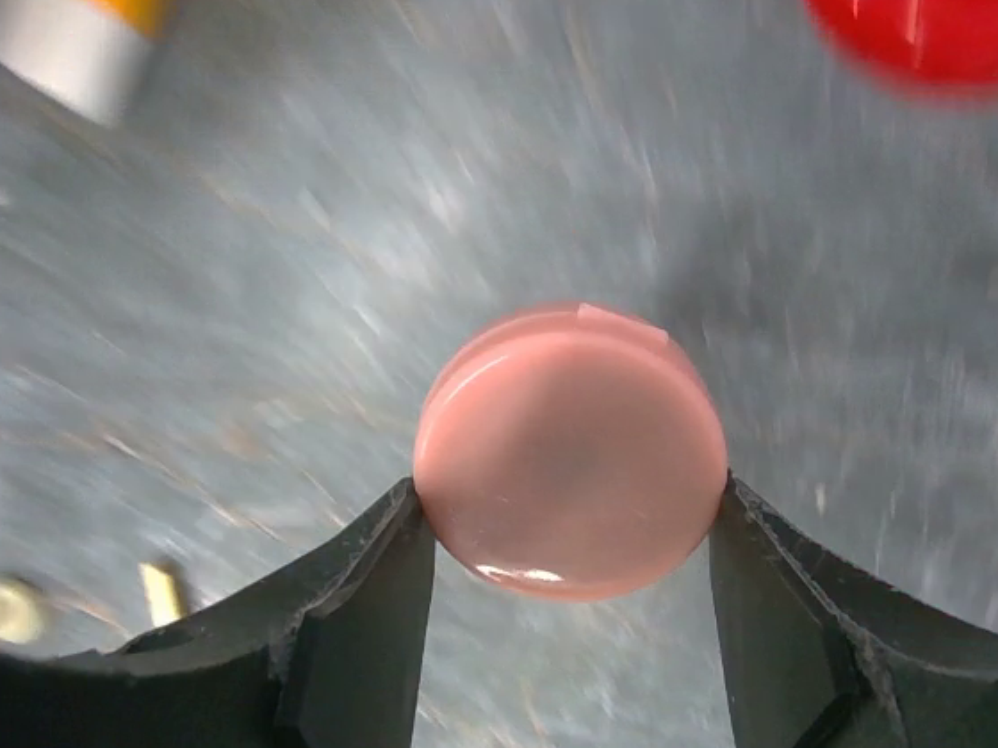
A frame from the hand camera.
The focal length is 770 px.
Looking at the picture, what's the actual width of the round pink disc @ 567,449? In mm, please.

53 mm

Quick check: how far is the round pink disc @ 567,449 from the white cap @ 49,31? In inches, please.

7.4 in

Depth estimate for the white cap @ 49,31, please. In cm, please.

20.2 cm

